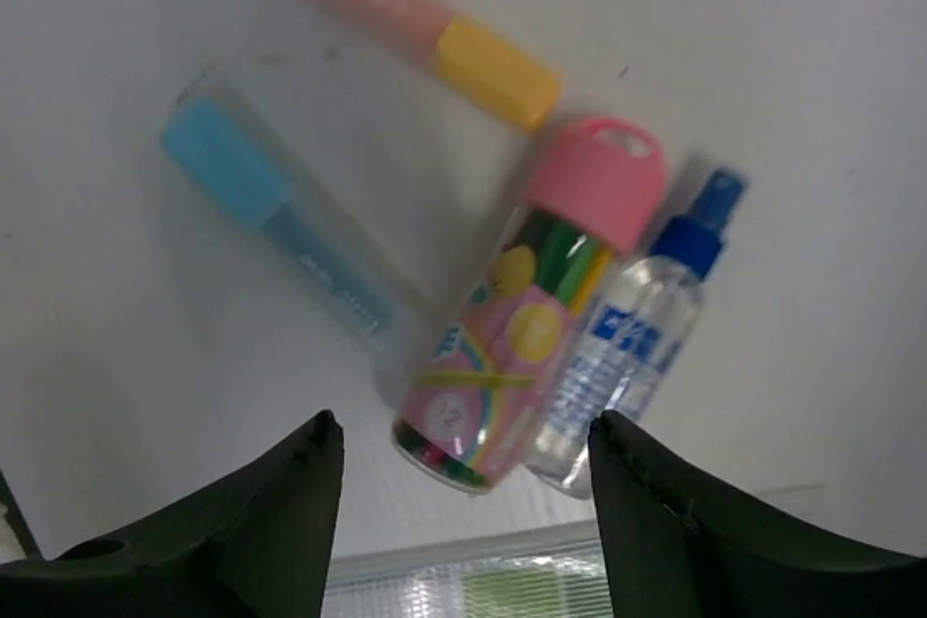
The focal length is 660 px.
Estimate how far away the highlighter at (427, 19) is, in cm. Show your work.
Physical size ≈ 2.3 cm
Opposite edges: (405, 55), (440, 0)
Apparent size = √((440 - 405)² + (55 - 0)²) = 65 px
Depth = focal length · physical size / apparent size = 660 · 2.3 / 65 = 23.4 cm
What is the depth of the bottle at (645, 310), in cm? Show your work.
Physical size ≈ 13.4 cm
Opposite edges: (548, 483), (725, 171)
Apparent size = √((725 - 548)² + (483 - 171)²) = 359 px
Depth = focal length · physical size / apparent size = 660 · 13.4 / 359 = 24.6 cm
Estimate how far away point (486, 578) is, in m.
0.261
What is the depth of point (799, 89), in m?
0.248
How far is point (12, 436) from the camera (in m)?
0.239
